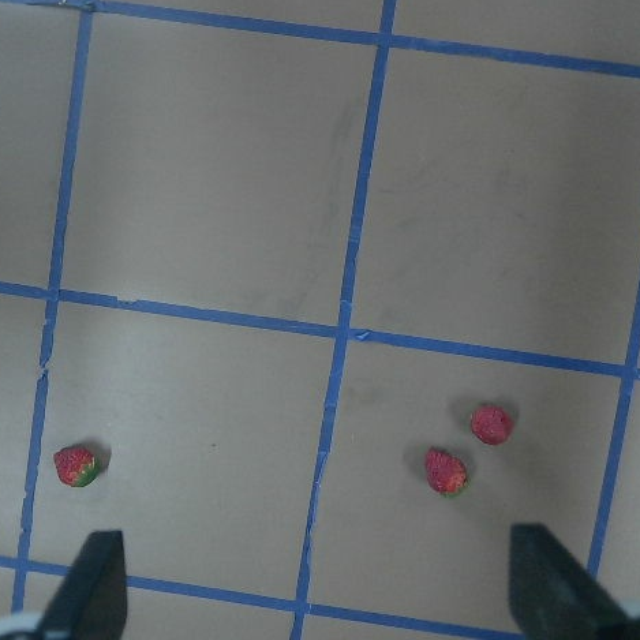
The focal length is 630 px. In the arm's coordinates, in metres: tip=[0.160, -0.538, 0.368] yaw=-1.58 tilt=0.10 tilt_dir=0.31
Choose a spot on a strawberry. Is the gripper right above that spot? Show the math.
Strawberry: pixel (77, 466)
Where the gripper would land: (299, 380)
Error right in the image ≈ -0.181 m
Error up in the image ≈ -0.063 m
Image right, in the arm's axes = (cos(yaw), sin(yaw)) = (cos(-1.58), sin(-1.58)) = (-0.009, -1.000)
Image up, in the arm's axes = (-sin(yaw), cos(yaw)) = (1.000, -0.009)
Move = error right · image right + error up · image up = -0.181 · (-0.009, -1.000) + (-0.063) · (1.000, -0.009) = (-0.061, 0.182) m
Goal = tip + move = (0.160, -0.538) + (-0.061, 0.182) = (0.099, -0.356) m
Length of the move = √((-0.061)² + 0.182²) = 0.192 m
Lined up (within 0.02 m)? 0.192 ≥ 0.02, so no
